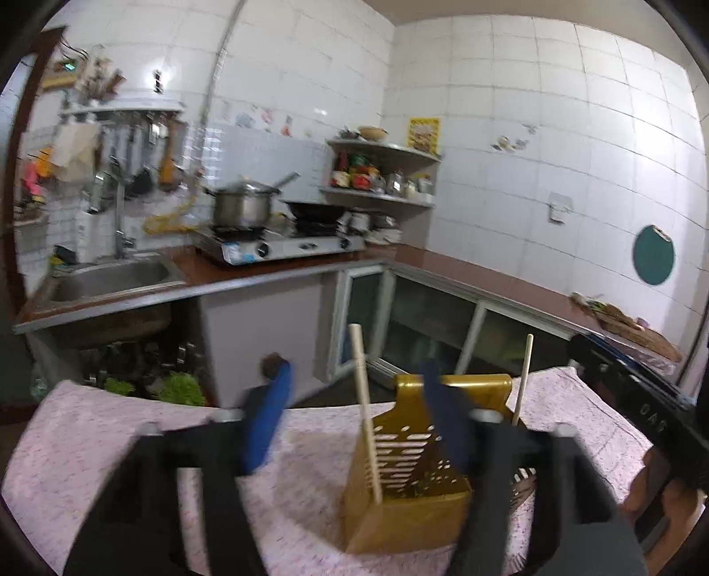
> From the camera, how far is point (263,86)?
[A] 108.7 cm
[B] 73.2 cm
A
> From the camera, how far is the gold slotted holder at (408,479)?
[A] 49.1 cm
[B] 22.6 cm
B
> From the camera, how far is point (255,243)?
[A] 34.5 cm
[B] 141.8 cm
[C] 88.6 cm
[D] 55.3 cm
C
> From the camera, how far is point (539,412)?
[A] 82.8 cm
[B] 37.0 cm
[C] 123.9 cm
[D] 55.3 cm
B
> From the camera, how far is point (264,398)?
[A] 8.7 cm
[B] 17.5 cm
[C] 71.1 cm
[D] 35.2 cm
A
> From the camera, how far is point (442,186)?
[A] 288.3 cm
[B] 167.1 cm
B
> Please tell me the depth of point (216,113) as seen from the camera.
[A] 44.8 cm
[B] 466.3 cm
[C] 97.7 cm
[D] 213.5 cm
C
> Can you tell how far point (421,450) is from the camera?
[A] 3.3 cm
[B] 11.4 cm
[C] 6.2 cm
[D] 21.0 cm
D
